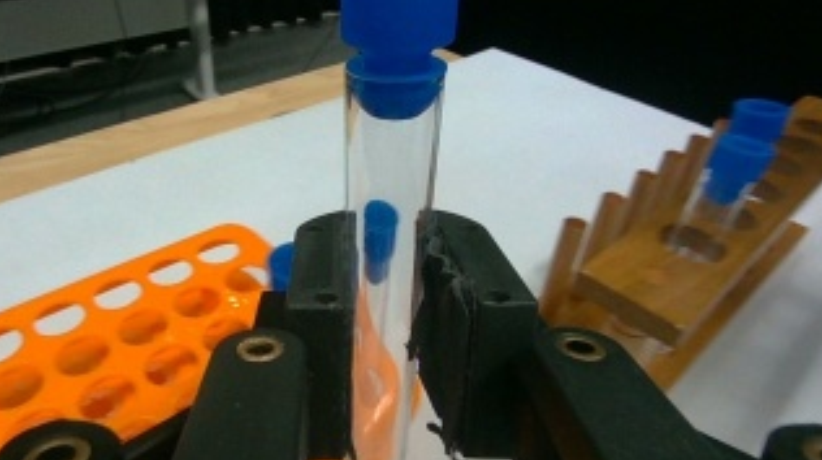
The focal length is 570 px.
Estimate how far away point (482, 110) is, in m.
0.48
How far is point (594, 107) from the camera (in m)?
0.49
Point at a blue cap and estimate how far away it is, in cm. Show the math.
Position in the image: (740, 157)
Endpoints: (718, 203), (751, 138)
Apparent size = √((751 − 718)² + (203 − 138)²) = 73 px
Physical size ≈ 2.3 cm
Distance from the camera = focal length × physical size ÷ apparent size = 570 × 2.3 ÷ 73 = 18.0 cm
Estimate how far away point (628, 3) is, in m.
0.95
